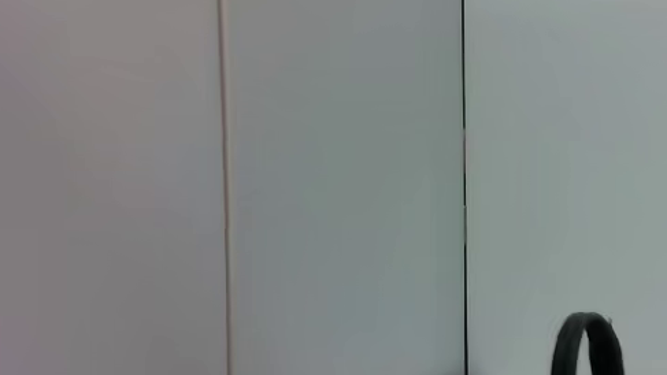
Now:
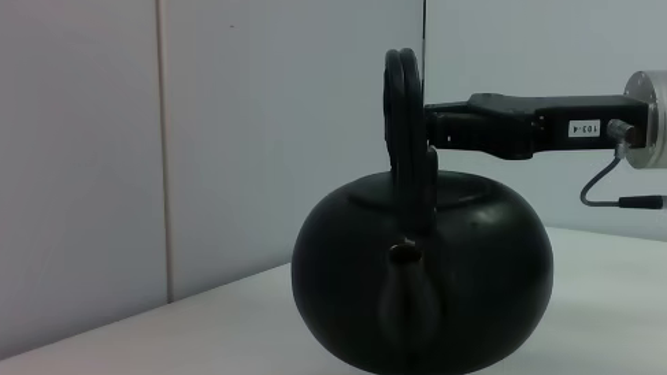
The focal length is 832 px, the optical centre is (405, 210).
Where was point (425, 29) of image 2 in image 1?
[466, 197]
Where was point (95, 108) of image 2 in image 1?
[167, 302]
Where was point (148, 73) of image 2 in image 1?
[216, 264]
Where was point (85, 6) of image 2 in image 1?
[162, 209]
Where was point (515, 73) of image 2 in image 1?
[555, 237]
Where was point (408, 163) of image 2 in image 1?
moved
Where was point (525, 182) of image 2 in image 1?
hidden
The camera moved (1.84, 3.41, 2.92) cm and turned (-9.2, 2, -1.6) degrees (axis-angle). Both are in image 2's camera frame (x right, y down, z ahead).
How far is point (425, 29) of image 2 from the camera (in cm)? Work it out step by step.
Same point in image 1: (466, 197)
Lens distortion: small
Without the rotation = (466, 197) rotated by (9.2, -2, 1.6) degrees = (440, 63)
Disparity in y = 63 - 29 = 34 px
Pixels from centre = 63 - 210 = -147 px
Depth = (focal length * move down - pixels from centre * move ahead) / disparity = (832 * 3.41 - (-147) * 2.92) / 34 = (2837.12 - (-429.24)) / 34 = 3266.36 / 34 = 96.1 cm
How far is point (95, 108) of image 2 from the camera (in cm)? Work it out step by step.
Same point in image 1: (167, 302)
Lens distortion: small
Without the rotation = (167, 302) rotated by (9.2, -2, 1.6) degrees = (136, 161)
Disparity in y = 161 - 108 = 53 px
Pixels from centre = 161 - 210 = -49 px
Depth = (focal length * move down - pixels from centre * move ahead) / disparity = (832 * 3.41 - (-49) * 2.92) / 53 = (2837.12 - (-143.08)) / 53 = 2980.2 / 53 = 56.2 cm
